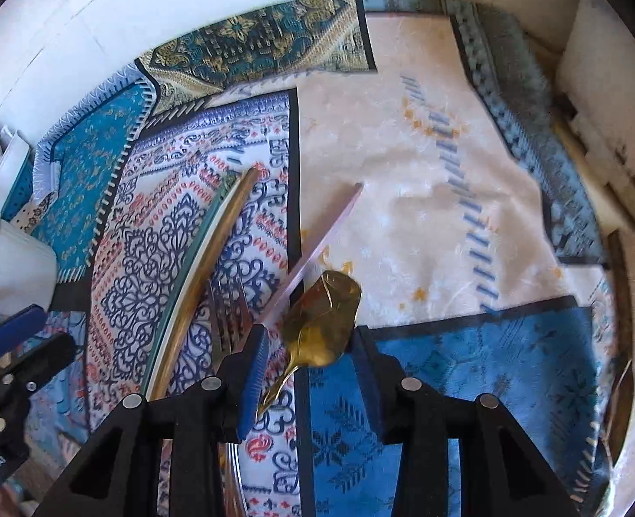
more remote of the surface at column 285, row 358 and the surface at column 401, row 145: The surface at column 401, row 145
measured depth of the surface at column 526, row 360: 10.6 centimeters
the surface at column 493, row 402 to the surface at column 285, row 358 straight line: 9.5 centimeters
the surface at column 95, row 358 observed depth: 13.5 centimeters
